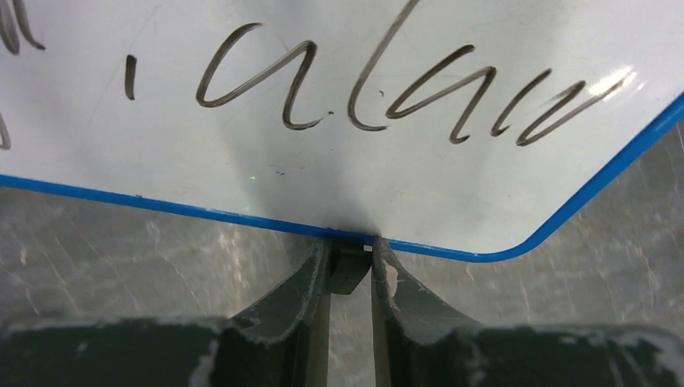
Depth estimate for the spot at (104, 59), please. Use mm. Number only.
89
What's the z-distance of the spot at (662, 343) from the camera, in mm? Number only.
31
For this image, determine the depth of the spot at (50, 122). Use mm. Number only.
105
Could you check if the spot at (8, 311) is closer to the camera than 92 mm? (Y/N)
N
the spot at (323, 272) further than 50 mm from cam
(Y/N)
Y
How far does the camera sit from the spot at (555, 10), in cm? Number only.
7.3
